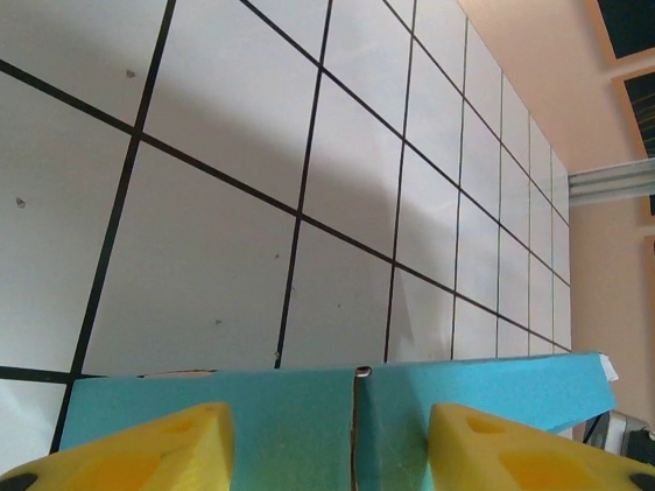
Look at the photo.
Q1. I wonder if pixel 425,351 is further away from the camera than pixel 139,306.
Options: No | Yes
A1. Yes

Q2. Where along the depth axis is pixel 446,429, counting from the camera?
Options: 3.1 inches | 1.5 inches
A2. 3.1 inches

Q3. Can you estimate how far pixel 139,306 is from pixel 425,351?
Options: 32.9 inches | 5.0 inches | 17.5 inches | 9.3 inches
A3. 9.3 inches

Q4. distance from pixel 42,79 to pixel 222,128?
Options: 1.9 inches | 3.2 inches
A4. 3.2 inches

